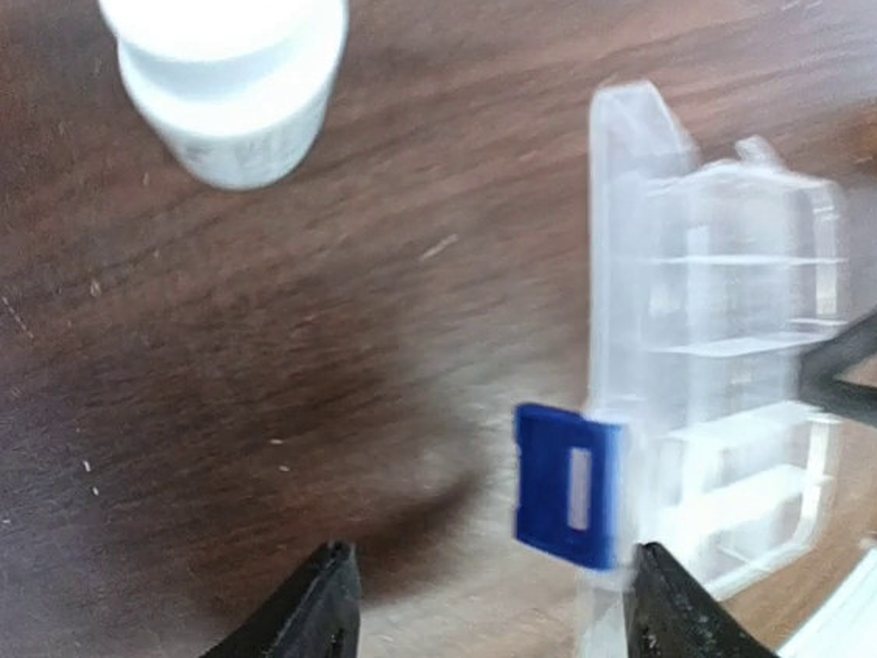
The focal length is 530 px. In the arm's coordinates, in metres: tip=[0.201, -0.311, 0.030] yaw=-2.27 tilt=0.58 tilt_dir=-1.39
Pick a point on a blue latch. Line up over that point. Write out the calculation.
Blue latch: at (569, 454)
Where the gripper would land: (450, 522)
Offset right in the picture ≈ 0.011 m
Offset up in the picture ≈ 0.025 m
Picture right, in the arm's axes = (cos(yaw), sin(yaw)) = (cos(-2.27), sin(-2.27)) = (-0.644, -0.765)
Picture up, in the arm's axes = (-sin(yaw), cos(yaw)) = (0.765, -0.644)
Move = offset right × picture right + offset up × picture up = 0.011 × (-0.644, -0.765) + 0.025 × (0.765, -0.644) = (0.012, -0.025) m
Target = tip + move = (0.201, -0.311) + (0.012, -0.025) = (0.213, -0.336) m
Distance to move = √(0.012² + (-0.025)²) = 0.028 m
Lined up to begin with (within 0.02 m)? 0.028 ≥ 0.02, so no
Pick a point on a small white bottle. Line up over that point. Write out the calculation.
Small white bottle: at (226, 7)
Where the gripper would land: (450, 522)
Offset right in the picture ≈ -0.046 m
Offset up in the picture ≈ 0.083 m
Picture right, in the arm's axes = (cos(yaw), sin(yaw)) = (cos(-2.27), sin(-2.27)) = (-0.644, -0.765)
Picture up, in the arm's axes = (-sin(yaw), cos(yaw)) = (0.765, -0.644)
Move = offset right × picture right + offset up × picture up = -0.046 × (-0.644, -0.765) + 0.083 × (0.765, -0.644) = (0.093, -0.018) m
Target = tip + move = (0.201, -0.311) + (0.093, -0.018) = (0.294, -0.329) m
Distance to move = √(0.093² + (-0.018)²) = 0.095 m
Lined up to begin with (within 0.02 m)? 0.095 ≥ 0.02, so no
